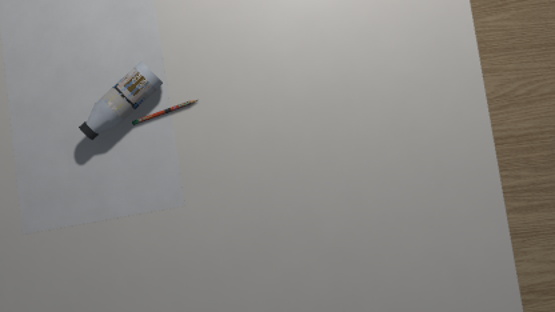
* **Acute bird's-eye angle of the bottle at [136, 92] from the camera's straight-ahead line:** 46°
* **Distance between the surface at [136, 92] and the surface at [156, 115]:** 54 millimetres
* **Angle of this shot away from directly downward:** 5°
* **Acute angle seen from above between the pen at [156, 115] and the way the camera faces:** 71°
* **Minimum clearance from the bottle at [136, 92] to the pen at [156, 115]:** 12 millimetres
